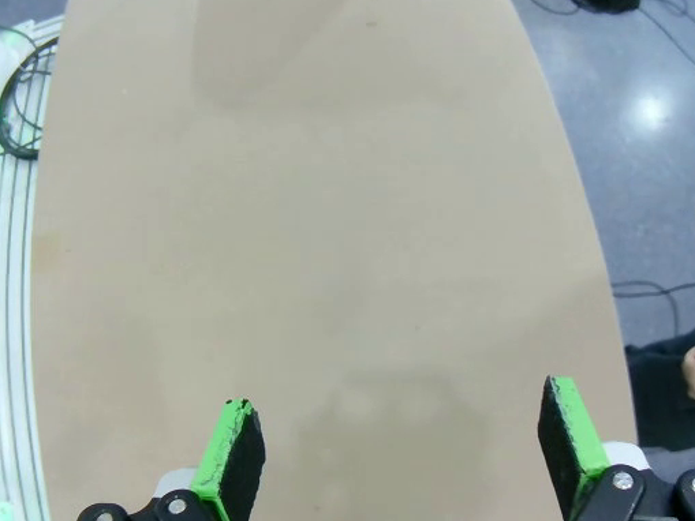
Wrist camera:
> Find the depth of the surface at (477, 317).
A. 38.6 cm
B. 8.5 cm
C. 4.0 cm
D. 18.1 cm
A
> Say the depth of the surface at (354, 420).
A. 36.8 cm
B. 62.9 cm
A
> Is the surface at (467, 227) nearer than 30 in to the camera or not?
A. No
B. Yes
B
